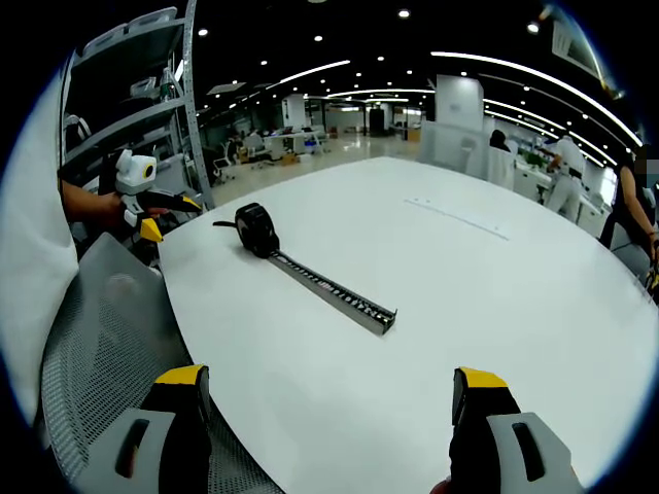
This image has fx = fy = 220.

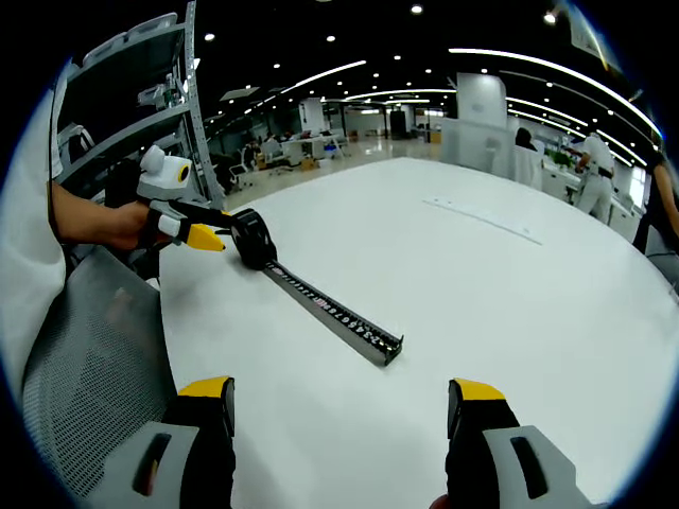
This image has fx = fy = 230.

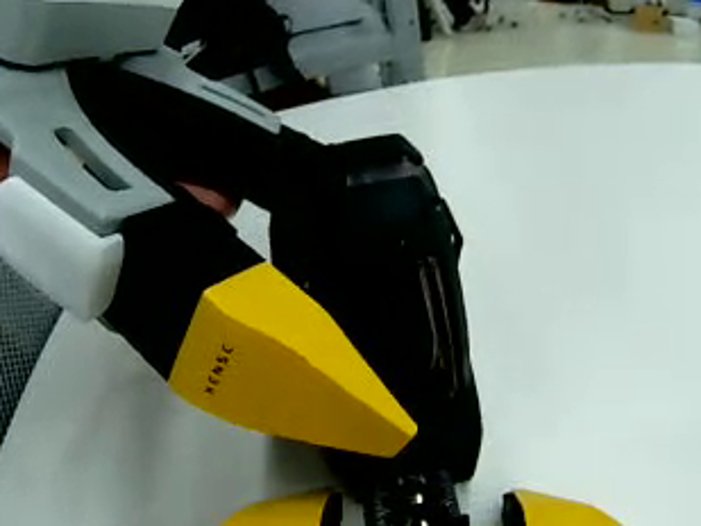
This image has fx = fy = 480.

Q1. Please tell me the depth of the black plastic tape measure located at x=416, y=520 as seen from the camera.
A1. 0.117 m

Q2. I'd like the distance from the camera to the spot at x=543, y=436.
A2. 0.144 m

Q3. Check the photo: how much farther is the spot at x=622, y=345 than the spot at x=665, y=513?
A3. 0.056 m

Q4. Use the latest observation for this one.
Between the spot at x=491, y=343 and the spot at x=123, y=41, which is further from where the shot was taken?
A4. the spot at x=491, y=343

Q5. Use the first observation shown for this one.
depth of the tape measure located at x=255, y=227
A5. 0.348 m

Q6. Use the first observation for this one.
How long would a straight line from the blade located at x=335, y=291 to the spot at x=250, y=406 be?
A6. 0.170 m

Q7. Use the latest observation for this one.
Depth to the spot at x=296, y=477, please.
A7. 0.156 m

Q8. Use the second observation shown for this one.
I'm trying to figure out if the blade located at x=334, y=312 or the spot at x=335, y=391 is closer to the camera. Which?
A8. the spot at x=335, y=391

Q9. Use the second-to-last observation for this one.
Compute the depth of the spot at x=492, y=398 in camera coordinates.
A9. 0.074 m

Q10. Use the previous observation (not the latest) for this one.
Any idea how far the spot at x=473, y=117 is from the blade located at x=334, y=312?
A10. 4.683 m

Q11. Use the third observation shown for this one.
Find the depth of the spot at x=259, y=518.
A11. 0.094 m

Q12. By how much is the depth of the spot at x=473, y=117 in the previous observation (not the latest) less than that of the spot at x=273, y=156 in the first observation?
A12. 1.530 m

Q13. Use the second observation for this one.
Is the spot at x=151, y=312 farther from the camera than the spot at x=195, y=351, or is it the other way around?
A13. the spot at x=151, y=312

